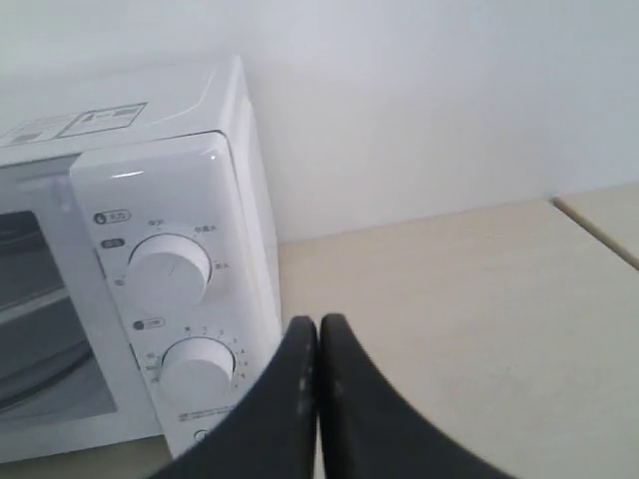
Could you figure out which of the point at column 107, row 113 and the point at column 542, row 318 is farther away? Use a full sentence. Of the pair the point at column 107, row 113 and the point at column 542, row 318, the one farther out is the point at column 542, row 318.
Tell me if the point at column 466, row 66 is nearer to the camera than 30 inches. Yes.
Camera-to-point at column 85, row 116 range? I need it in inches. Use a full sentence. The range from the camera to the point at column 85, row 116 is 14.4 inches.
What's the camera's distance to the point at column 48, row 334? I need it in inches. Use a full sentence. From the viewpoint of this photo, the point at column 48, row 334 is 17.0 inches away.
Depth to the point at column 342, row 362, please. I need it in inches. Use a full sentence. The camera depth at the point at column 342, row 362 is 3.6 inches.
